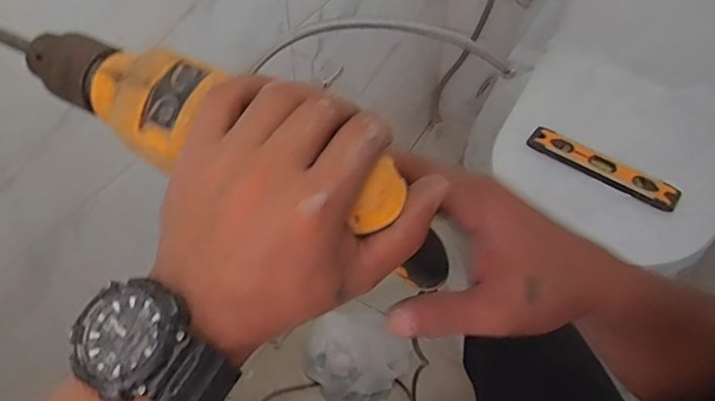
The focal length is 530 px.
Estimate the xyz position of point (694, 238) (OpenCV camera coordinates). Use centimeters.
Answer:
(47.6, 5.4, 74.9)

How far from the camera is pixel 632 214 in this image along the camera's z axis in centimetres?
75.8

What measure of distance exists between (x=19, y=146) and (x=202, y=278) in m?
0.295

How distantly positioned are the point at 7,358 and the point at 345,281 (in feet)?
1.386

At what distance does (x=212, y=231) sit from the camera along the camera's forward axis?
21.5 centimetres

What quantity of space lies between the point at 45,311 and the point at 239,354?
1.215ft

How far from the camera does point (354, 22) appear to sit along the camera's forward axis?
57.7 centimetres

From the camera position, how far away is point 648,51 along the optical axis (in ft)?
3.240

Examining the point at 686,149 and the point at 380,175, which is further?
the point at 686,149

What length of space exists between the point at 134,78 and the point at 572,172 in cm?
68.4

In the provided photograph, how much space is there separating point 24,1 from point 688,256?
80.5cm

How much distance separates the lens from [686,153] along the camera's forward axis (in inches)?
39.69

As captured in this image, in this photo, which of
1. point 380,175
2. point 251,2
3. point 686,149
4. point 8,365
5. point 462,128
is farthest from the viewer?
point 462,128

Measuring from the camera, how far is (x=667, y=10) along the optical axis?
35.81 inches

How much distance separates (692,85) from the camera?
1.005m

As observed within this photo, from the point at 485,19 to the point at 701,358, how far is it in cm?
103.0

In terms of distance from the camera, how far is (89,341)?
0.216 metres

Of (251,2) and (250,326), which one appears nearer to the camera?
(250,326)

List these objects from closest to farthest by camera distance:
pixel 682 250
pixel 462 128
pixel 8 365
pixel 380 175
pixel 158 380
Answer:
1. pixel 158 380
2. pixel 380 175
3. pixel 8 365
4. pixel 682 250
5. pixel 462 128

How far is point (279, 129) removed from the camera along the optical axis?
217 millimetres

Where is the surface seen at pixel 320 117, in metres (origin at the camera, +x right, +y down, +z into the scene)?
(-0.016, -0.035, 0.221)

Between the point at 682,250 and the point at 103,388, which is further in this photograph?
the point at 682,250

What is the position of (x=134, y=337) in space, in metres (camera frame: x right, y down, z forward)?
(-0.090, 0.055, 0.214)
